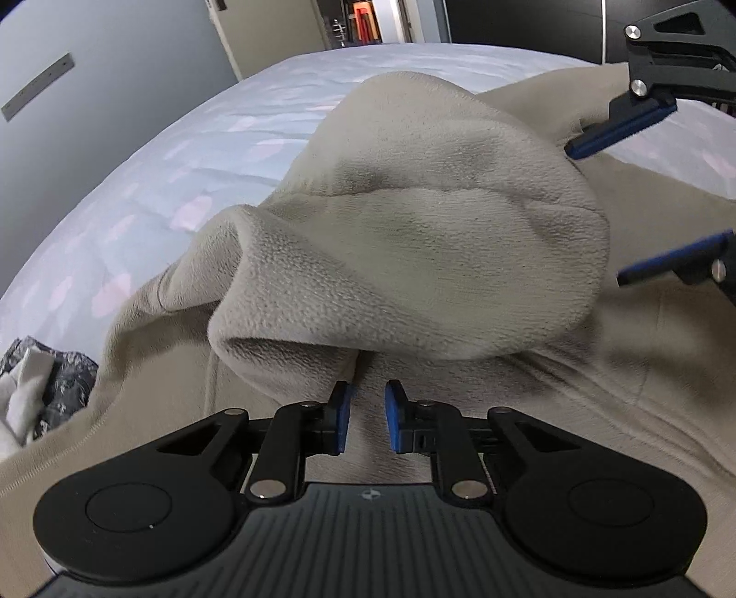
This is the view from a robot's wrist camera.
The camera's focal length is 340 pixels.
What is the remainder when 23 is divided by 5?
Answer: The remainder is 3.
Determine whether the point at 226,129 or the point at 355,26 is closer to the camera.
Answer: point at 226,129
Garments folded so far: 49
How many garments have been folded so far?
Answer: So far, 49 garments have been folded.
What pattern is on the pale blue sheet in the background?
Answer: Faint pinkish spots
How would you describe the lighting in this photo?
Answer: Soft and fairly even
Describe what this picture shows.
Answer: A soft greyish-beige garment lies spread out on a pale patterned sheet, with black gripper jaws in front of it and more gripper parts at the right edge.
How far into the scene is the bed @ 193,152, counting from the camera, in meters? Number only.
Answer: 0.515
